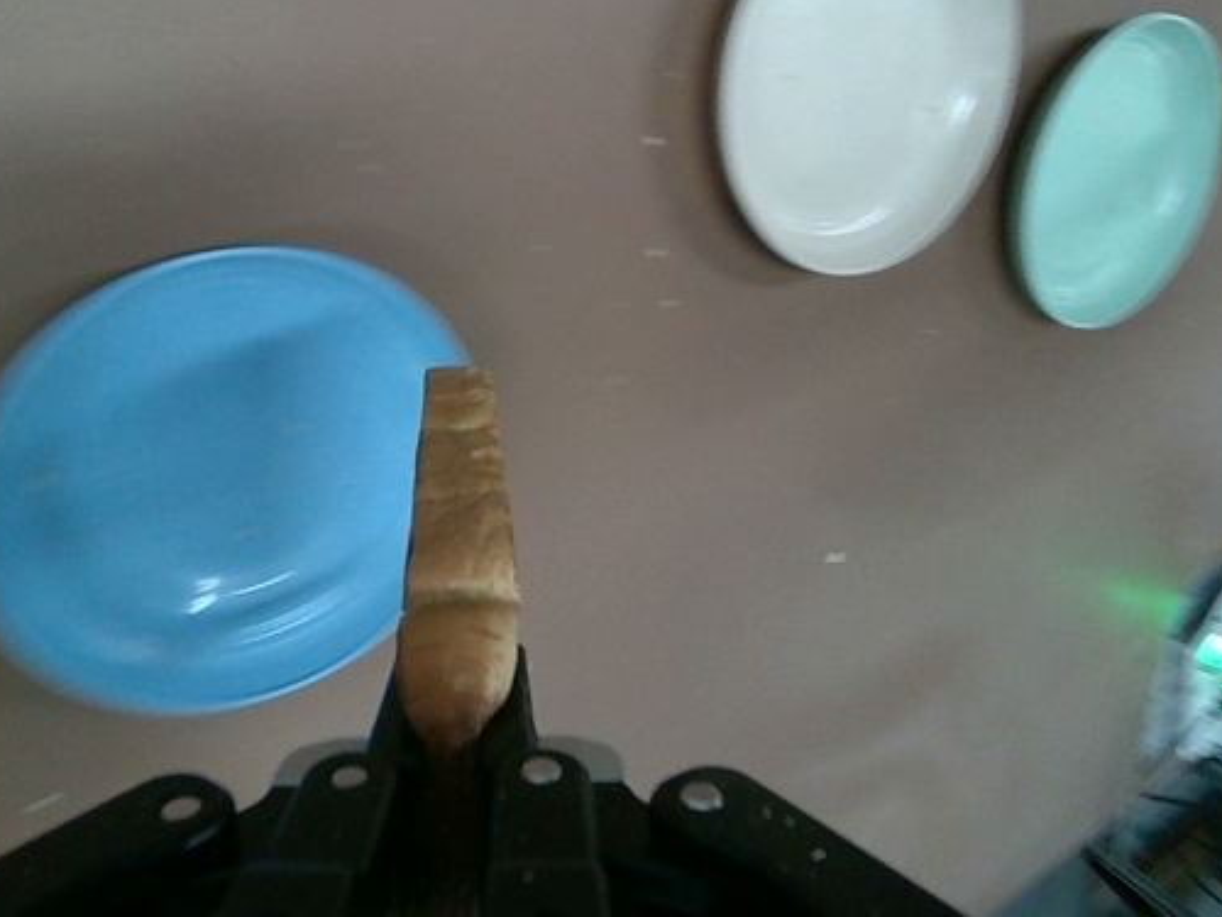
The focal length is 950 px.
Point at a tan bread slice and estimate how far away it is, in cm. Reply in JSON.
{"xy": [455, 661], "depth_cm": 13.0}
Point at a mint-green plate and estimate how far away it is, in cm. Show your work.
Location: (1125, 152)
Edge pixels: (1066, 324), (1175, 15)
Apparent size = sqrt((1175 - 1066)^2 + (324 - 15)^2) = 328 px
Real size ≈ 19.9 cm
Depth = focal length * real size / apparent size = 950 * 19.9 / 328 = 57.6 cm
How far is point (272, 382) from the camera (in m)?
0.385
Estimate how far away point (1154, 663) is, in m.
0.901
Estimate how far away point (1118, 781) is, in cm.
94.2
